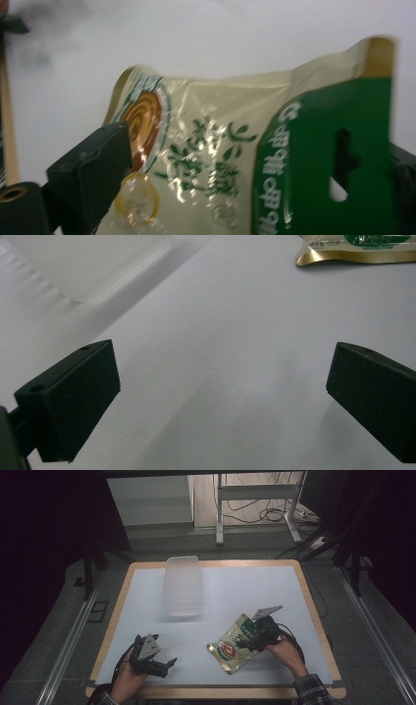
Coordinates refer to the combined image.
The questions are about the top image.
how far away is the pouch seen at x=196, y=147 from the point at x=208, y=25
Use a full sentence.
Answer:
A string stretched from the point at x=208, y=25 to the pouch seen at x=196, y=147 would measure 121 millimetres.
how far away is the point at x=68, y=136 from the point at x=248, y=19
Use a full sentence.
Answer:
A string stretched from the point at x=248, y=19 to the point at x=68, y=136 would measure 182 millimetres.
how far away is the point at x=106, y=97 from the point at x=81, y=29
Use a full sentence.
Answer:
A string stretched from the point at x=81, y=29 to the point at x=106, y=97 would measure 118 millimetres.
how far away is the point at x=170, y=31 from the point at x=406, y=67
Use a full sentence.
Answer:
A string stretched from the point at x=406, y=67 to the point at x=170, y=31 would measure 181 millimetres.
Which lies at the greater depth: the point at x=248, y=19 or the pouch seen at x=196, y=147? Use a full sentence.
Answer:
Ranking the point at x=248, y=19 and the pouch seen at x=196, y=147 by depth, the farther comes out as the point at x=248, y=19.
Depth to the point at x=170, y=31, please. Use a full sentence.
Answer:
Seen from the camera, the point at x=170, y=31 lies at a depth of 202 millimetres.
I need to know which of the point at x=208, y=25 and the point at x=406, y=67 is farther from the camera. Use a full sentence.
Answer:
Of the point at x=208, y=25 and the point at x=406, y=67, the more remote from the camera is the point at x=208, y=25.
